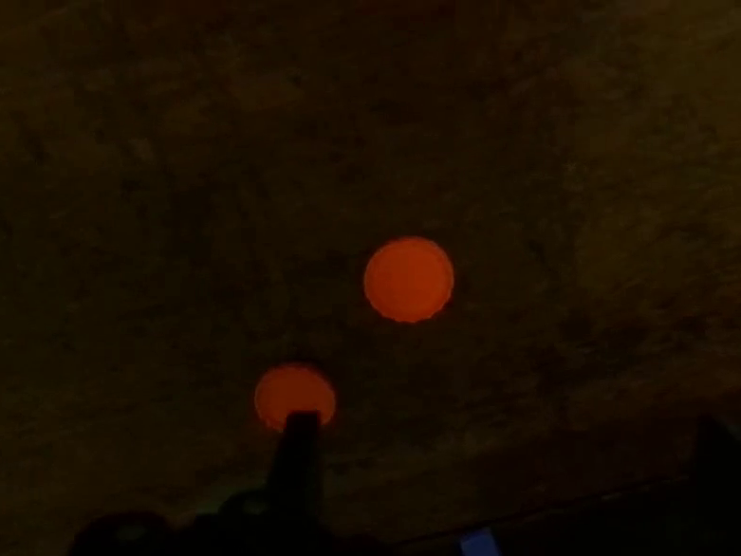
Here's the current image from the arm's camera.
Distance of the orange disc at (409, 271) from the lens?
9.5 in
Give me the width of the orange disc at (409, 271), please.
1.2 in
